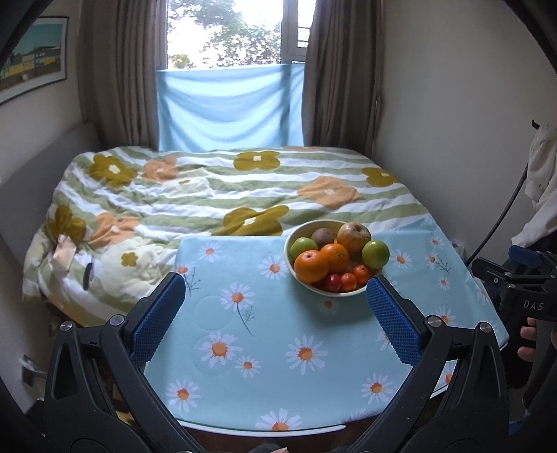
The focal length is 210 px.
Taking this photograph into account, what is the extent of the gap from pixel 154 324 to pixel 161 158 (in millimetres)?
1390

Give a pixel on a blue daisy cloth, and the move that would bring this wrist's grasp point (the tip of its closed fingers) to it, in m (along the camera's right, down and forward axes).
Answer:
(279, 348), offset (0.004, 0.177, 0.155)

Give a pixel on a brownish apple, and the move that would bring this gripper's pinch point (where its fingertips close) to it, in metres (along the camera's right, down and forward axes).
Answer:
(353, 237), offset (0.149, 0.012, 0.263)

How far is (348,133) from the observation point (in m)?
1.515

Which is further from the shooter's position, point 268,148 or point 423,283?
point 268,148

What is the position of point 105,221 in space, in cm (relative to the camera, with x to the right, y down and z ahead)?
(-76.4, 3.6, 73.2)

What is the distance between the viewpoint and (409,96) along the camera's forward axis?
984 millimetres

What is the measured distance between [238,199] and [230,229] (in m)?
0.197

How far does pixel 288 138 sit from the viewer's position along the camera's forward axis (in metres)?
1.656

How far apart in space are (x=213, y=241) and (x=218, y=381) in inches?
11.95

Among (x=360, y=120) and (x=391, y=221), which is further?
(x=360, y=120)

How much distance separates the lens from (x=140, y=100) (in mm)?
1120

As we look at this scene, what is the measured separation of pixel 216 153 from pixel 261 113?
0.528 metres

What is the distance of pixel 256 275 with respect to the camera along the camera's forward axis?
1.319ft

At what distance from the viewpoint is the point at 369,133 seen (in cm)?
145.0

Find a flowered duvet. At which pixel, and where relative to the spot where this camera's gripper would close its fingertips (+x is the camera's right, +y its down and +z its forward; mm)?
[209,195], offset (-309, -114, 820)

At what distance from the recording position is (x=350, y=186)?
1024 mm

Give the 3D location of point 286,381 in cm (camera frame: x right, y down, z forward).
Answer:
(1.4, 24.4, 24.1)

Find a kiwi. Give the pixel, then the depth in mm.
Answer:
(322, 237), 428 mm

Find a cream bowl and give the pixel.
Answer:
(291, 265)

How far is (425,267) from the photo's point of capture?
405 millimetres

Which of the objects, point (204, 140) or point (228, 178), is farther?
point (204, 140)
